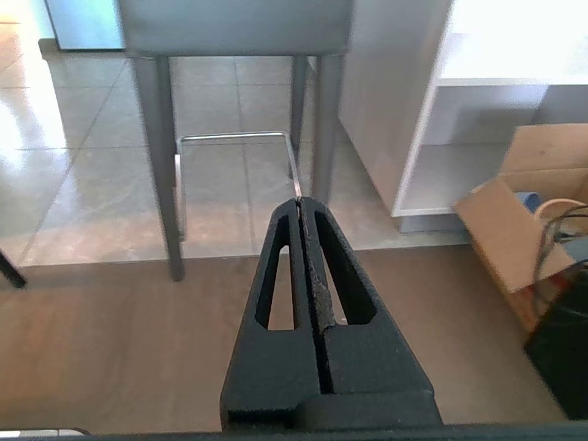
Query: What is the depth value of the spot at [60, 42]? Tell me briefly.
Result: 216 cm.
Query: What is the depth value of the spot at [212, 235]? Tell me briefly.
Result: 109 cm.
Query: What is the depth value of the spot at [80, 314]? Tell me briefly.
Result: 86 cm.
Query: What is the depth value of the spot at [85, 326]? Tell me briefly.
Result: 83 cm.
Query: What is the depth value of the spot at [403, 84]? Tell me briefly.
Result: 93 cm.
